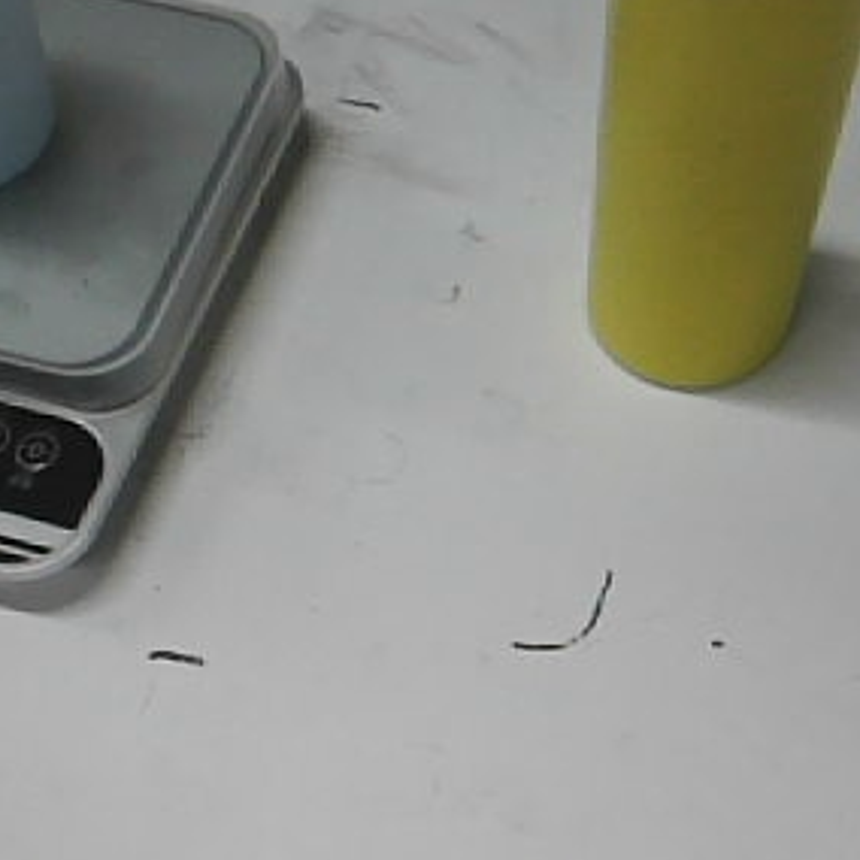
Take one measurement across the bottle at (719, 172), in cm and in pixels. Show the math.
Real span ≈ 6.1 cm
Endpoints: (598, 163), (828, 181)
Span in the image = √((828 − 598)² + (181 − 163)²) = 231 px
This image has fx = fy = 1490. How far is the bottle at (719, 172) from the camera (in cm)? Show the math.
Depth = focal length × real span / span in the image = 1490 × 6.1 / 231 = 39.3 cm
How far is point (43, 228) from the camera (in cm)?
42.6
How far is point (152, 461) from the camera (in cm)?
43.4
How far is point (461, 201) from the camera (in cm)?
48.2
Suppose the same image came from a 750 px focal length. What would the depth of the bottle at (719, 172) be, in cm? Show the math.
Depth = focal length × real span / span in the image = 750 × 6.1 / 231 = 19.8 cm
